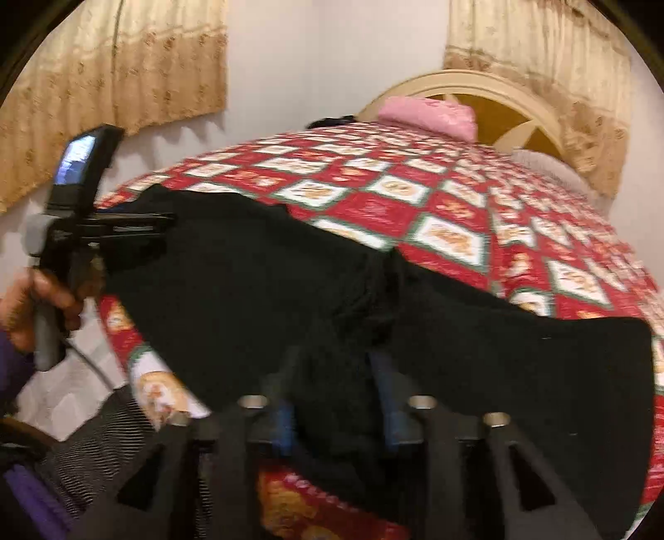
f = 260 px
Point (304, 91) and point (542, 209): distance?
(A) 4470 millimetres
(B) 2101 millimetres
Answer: B
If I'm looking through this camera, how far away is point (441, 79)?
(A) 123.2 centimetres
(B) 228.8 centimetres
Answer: A
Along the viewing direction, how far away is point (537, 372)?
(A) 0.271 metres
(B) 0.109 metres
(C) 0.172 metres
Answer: B
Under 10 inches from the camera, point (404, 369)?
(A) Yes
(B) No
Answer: A
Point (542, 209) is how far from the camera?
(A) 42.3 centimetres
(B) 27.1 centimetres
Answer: A
